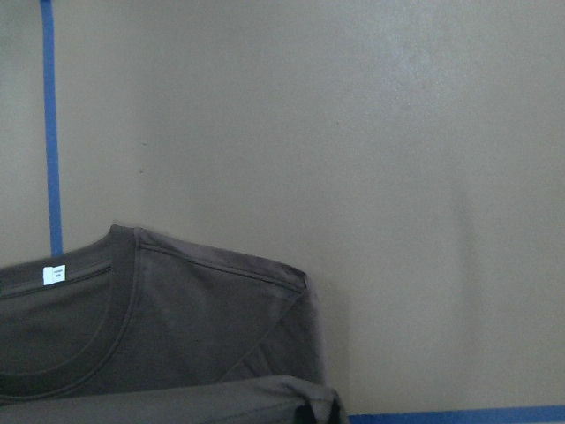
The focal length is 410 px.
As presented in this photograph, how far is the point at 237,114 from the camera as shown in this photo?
0.301 metres

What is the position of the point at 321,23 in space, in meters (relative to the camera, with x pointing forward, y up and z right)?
(0.298, 0.137, 0.028)

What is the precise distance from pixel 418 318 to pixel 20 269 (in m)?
0.297

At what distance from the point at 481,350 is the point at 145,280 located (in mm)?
233

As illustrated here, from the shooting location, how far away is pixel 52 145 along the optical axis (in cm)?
32.3

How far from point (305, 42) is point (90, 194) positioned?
0.650ft

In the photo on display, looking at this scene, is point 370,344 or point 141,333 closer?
point 370,344

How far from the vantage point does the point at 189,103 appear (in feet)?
1.010

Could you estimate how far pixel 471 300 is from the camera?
26.4 cm

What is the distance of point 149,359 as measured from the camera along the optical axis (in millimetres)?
291

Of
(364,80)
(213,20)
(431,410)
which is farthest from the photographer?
(213,20)

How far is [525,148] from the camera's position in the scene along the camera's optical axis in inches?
10.54

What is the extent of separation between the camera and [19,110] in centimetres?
33.0

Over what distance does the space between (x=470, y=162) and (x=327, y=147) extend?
96 millimetres

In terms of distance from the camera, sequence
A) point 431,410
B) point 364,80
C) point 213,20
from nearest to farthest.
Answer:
point 431,410
point 364,80
point 213,20

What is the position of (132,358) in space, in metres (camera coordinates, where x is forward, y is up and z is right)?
(0.293, -0.106, -0.108)

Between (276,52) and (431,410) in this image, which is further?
(276,52)

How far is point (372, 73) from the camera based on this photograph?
289 millimetres

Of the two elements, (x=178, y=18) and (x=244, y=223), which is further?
(x=178, y=18)

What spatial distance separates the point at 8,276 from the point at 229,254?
0.587ft

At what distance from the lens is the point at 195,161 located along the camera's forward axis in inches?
11.92

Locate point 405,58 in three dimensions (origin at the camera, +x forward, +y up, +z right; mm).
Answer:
(286, 107, 86)

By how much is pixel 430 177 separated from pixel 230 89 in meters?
0.157
